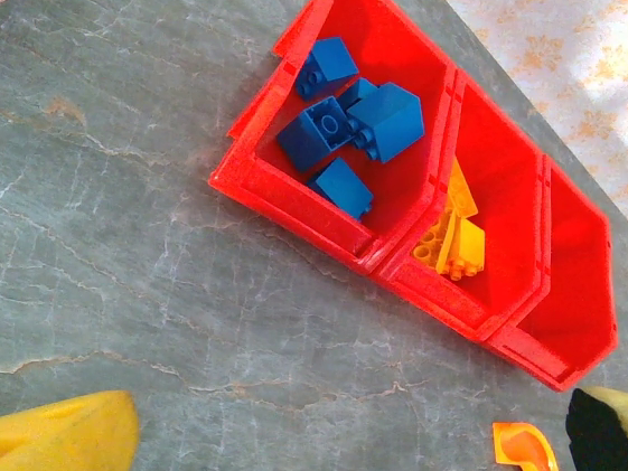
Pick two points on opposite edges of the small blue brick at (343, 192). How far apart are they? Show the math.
Real span: about 4.0 cm
Edges: (323, 170), (363, 214)
Span in pixels = sqrt((363 - 323)^2 + (214 - 170)^2) = 59 px
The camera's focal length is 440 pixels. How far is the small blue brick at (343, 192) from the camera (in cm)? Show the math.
Depth = focal length * real span / span in pixels = 440 * 4.0 / 59 = 29.8 cm
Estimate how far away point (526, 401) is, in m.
0.414
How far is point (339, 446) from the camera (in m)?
0.282
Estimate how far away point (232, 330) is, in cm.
26.0
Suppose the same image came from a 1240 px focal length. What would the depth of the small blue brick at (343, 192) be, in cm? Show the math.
Depth = focal length * real span / span in pixels = 1240 * 4.0 / 59 = 84.1 cm
